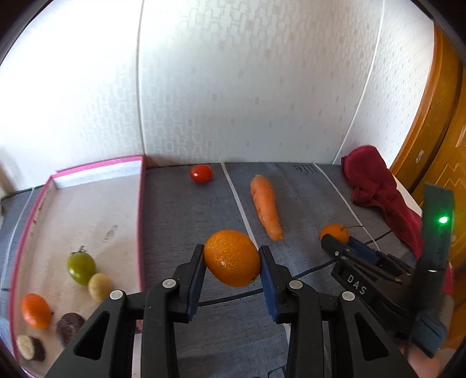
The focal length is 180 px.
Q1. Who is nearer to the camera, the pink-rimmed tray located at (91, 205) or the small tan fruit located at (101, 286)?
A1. small tan fruit

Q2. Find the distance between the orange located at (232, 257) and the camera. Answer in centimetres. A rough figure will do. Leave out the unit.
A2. 10

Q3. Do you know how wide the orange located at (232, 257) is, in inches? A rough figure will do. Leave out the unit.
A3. 1

